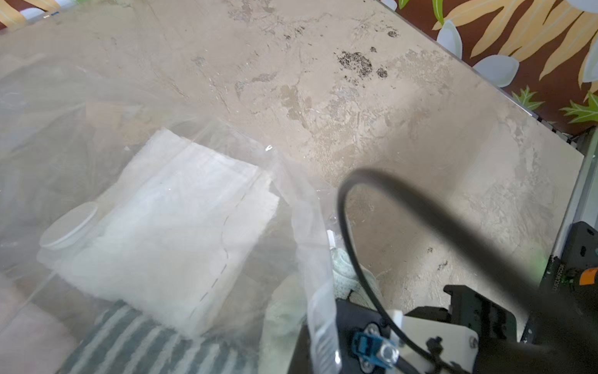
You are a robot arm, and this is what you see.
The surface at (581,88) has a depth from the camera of 40.8 cm.
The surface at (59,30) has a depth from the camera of 37.9 cm.
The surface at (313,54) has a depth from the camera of 41.4 cm.
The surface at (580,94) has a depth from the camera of 41.4 cm.
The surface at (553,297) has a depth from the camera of 29.2 cm.
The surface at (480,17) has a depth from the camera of 45.2 cm.
